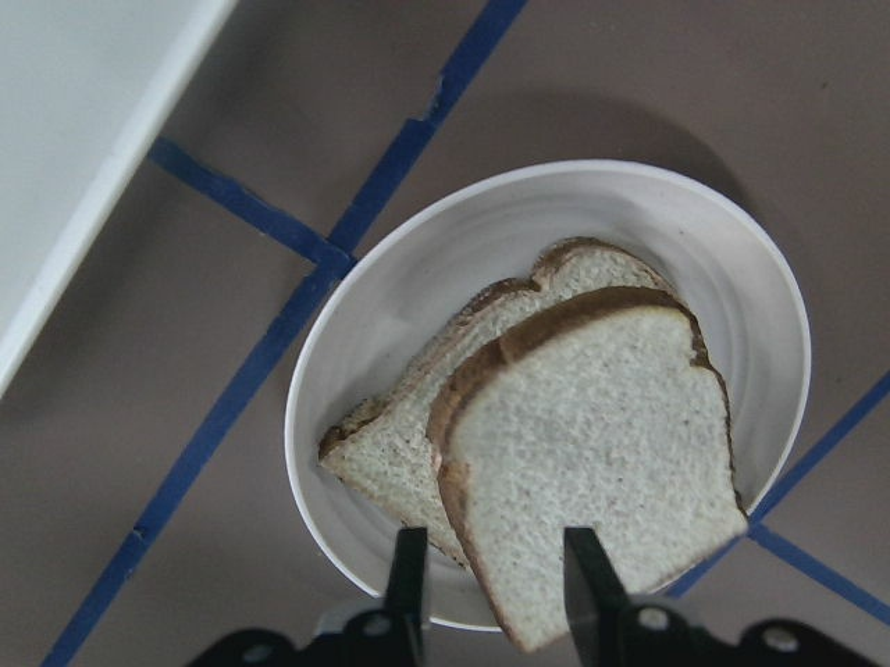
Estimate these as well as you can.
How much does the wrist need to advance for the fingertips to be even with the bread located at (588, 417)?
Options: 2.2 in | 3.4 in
2.2 in

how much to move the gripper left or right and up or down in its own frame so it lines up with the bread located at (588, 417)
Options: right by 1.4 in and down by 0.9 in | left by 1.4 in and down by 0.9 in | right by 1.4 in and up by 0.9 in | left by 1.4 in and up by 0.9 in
right by 1.4 in and up by 0.9 in

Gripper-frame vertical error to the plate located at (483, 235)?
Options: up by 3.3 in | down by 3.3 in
up by 3.3 in

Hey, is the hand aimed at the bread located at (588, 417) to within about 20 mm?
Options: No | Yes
No

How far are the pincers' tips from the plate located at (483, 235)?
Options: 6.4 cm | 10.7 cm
10.7 cm

